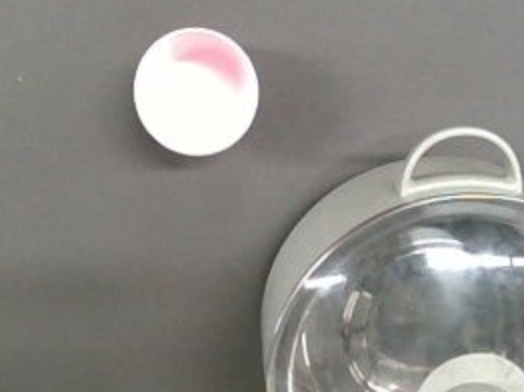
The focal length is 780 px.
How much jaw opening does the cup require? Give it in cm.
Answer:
7.9
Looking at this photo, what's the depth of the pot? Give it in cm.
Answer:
45.5
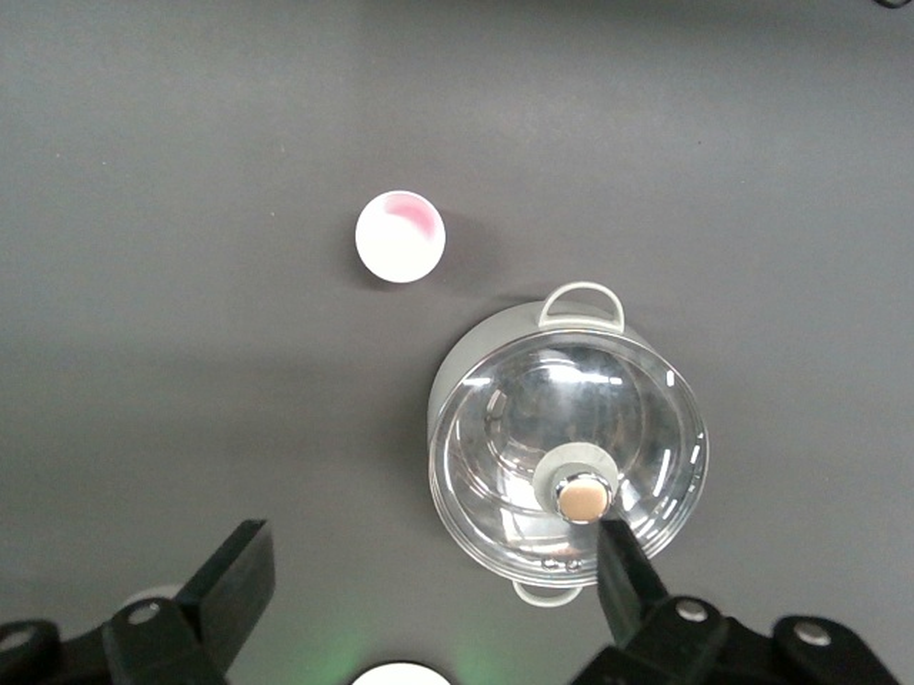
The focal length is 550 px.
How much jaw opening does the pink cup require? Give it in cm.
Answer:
8.1
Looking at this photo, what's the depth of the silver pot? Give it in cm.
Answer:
43.4
